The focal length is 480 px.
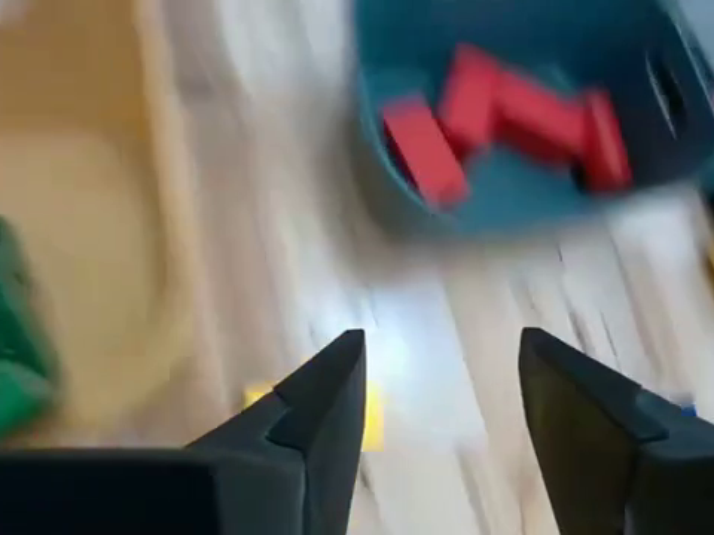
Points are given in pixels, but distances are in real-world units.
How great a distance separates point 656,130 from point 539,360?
288mm

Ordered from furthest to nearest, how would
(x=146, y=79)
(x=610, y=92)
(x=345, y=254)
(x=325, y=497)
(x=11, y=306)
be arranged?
(x=610, y=92) > (x=345, y=254) > (x=146, y=79) > (x=11, y=306) > (x=325, y=497)

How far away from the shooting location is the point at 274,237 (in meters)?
0.281

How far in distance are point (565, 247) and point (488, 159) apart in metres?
0.077

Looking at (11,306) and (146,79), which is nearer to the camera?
(11,306)

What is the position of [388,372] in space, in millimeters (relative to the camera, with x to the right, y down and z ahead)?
(18, 58, 268)

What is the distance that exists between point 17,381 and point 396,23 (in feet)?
0.845

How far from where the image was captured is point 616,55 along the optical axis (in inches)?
12.70

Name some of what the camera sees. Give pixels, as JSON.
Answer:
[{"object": "yellow block", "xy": [374, 421]}]

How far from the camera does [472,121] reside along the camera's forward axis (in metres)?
0.288

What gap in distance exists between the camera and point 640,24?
300 millimetres

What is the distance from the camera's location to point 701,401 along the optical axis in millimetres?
293

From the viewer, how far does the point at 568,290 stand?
0.301 m

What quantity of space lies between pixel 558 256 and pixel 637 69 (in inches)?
5.44

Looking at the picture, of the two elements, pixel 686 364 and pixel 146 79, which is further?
pixel 686 364

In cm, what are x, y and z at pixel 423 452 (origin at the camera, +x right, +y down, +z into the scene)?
(3.6, 10.0, 25.8)

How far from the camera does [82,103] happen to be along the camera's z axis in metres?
0.255

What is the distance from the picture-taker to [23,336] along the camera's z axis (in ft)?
0.695
